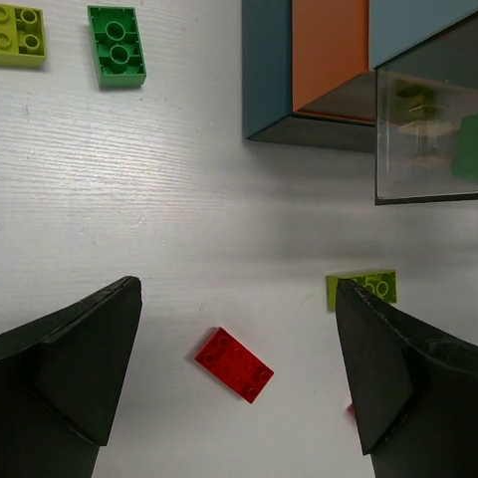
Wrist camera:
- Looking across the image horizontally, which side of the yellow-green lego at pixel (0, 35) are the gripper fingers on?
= right
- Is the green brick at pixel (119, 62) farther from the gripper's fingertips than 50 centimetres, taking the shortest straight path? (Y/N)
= N.
